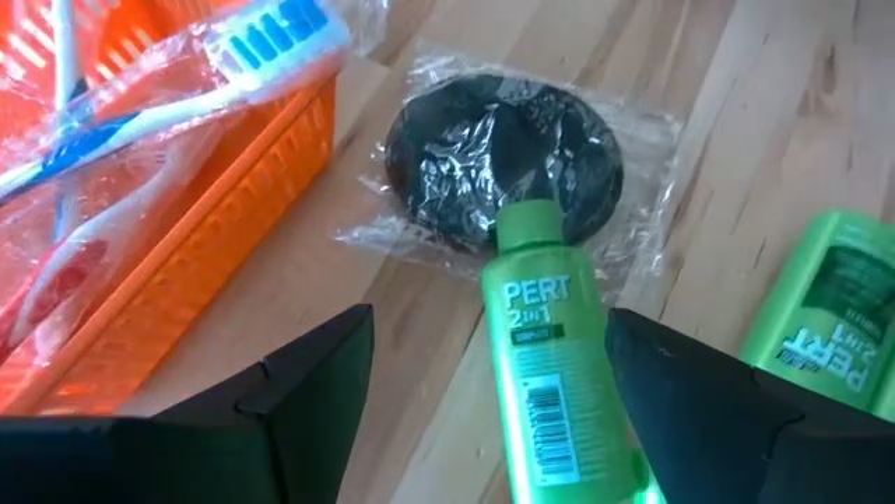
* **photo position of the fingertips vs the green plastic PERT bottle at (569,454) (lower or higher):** Higher.
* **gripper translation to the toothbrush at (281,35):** Left 2.3 in, up 2.8 in and forward 1.7 in.
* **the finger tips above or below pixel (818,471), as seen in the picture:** Above.
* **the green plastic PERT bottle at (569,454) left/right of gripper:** Right.
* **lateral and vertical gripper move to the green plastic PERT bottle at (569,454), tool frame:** Right 1.0 in and down 1.9 in.
